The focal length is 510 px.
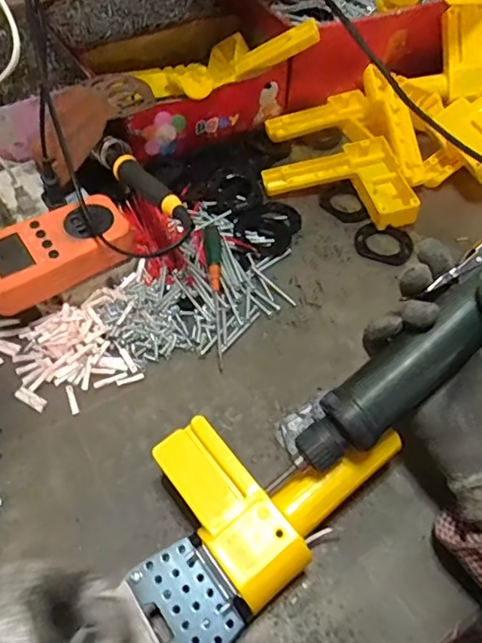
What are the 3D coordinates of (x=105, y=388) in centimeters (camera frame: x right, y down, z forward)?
(-11.1, 5.4, 41.7)

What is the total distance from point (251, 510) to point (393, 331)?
144 mm

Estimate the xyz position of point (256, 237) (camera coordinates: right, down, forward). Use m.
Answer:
(0.015, -0.084, 0.512)

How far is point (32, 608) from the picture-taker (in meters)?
0.24

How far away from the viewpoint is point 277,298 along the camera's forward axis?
0.48 metres

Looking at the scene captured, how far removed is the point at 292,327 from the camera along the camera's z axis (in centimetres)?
46.1

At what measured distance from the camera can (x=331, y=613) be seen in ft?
1.07

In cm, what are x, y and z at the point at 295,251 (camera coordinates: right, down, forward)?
(5.5, -7.1, 51.3)

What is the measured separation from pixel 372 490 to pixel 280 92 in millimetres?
447

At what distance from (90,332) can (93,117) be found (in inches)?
8.66

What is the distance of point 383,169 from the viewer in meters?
0.58

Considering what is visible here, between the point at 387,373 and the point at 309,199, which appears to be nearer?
the point at 387,373

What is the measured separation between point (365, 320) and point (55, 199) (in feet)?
1.05

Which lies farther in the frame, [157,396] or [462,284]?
[157,396]

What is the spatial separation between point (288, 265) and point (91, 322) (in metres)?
0.20

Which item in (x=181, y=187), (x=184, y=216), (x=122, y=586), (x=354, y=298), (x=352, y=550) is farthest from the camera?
(x=181, y=187)

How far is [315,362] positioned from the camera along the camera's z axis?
442 mm

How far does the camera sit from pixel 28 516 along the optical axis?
36.0cm

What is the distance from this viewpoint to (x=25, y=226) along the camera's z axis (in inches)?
17.05

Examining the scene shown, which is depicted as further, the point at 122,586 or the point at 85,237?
the point at 85,237

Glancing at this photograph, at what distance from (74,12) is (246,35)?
0.696 feet

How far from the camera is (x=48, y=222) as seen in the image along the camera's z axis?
435 millimetres

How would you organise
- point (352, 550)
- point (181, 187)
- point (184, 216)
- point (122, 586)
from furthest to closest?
point (181, 187) → point (184, 216) → point (352, 550) → point (122, 586)
